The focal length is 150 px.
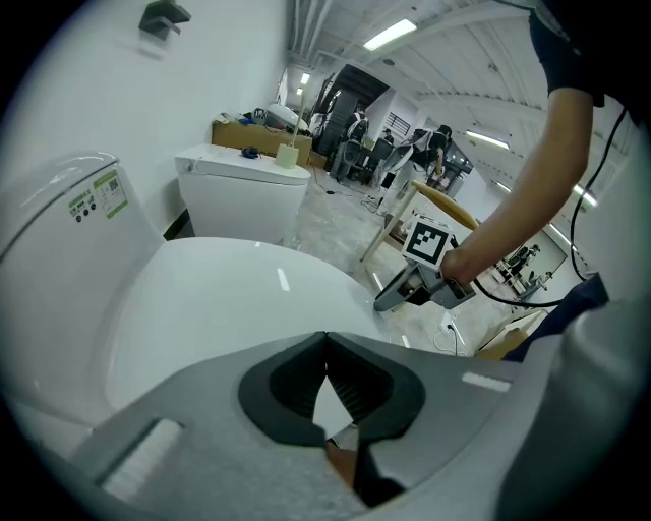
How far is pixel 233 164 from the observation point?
0.551 m

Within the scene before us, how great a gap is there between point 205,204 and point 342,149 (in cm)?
306.7

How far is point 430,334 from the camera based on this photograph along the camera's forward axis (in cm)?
86.9

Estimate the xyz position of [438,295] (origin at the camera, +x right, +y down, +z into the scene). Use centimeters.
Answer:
(19.4, 6.5, 22.1)

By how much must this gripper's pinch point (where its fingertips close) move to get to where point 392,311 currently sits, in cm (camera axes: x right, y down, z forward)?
(42.9, 29.9, 80.4)

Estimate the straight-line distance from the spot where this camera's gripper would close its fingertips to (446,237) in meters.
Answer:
0.210

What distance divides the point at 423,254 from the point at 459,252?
63 mm

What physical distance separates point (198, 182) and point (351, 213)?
1.699 meters

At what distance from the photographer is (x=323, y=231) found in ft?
4.459

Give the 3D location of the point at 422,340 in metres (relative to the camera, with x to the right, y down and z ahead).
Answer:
(0.627, 0.531, 0.812)

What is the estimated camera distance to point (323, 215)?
63.87 inches

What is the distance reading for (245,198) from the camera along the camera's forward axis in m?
0.674

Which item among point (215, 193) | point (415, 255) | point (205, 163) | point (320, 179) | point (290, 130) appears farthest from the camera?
point (320, 179)

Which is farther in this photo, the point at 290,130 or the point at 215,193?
the point at 290,130

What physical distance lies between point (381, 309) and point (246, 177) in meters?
0.728

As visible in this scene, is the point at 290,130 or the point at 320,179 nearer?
the point at 290,130

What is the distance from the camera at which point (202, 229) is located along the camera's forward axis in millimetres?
739

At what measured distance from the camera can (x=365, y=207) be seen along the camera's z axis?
2393 millimetres

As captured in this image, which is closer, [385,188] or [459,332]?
[459,332]

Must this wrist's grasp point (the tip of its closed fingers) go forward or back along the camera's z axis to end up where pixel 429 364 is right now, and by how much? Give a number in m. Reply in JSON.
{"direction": "back", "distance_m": 0.056}

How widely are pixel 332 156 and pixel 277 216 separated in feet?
11.784

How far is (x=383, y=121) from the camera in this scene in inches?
124.32

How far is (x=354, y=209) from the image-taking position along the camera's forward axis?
6.944 feet

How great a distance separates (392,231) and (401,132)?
4.959 m

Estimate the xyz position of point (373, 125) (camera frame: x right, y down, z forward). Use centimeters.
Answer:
(137.1, -366.1, 337.2)

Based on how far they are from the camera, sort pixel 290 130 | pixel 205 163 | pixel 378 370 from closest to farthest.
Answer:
pixel 378 370, pixel 205 163, pixel 290 130

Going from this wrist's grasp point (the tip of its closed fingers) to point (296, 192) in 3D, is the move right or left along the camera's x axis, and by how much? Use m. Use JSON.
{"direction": "left", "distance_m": 0.154}
